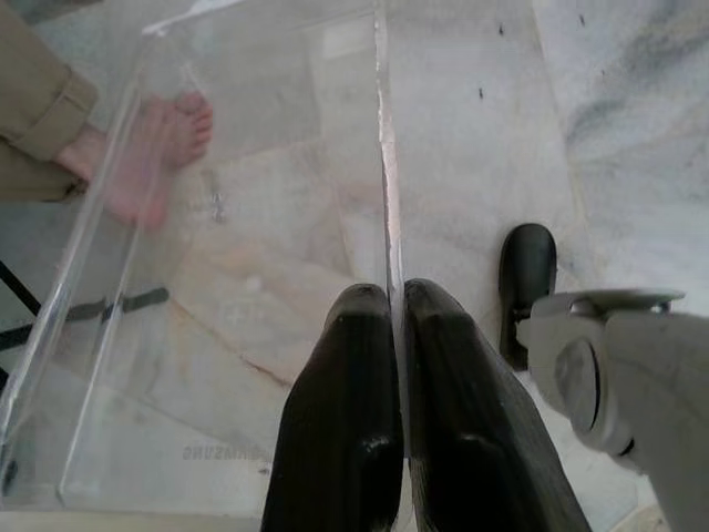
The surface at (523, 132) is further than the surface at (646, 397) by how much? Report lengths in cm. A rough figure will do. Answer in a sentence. The depth of the surface at (523, 132) exceeds that of the surface at (646, 397) by 42 cm.
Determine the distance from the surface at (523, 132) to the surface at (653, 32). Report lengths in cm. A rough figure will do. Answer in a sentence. In the real scene, the surface at (523, 132) and the surface at (653, 32) are separated by 21 cm, point to point.
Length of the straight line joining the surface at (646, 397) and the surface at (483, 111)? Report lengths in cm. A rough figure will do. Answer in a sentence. Taking depth into account, the surface at (646, 397) and the surface at (483, 111) are 52 cm apart.
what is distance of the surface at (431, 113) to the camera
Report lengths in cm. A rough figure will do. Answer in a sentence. Relative to the camera, the surface at (431, 113) sits at a depth of 66 cm.
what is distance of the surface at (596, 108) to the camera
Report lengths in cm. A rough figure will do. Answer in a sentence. By my estimate, the surface at (596, 108) is 62 cm from the camera.
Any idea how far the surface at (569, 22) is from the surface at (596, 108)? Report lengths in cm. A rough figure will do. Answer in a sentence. A string stretched from the surface at (569, 22) to the surface at (596, 108) would measure 13 cm.
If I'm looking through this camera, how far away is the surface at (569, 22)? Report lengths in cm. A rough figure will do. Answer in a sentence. Measured from the camera, the surface at (569, 22) is 63 cm away.
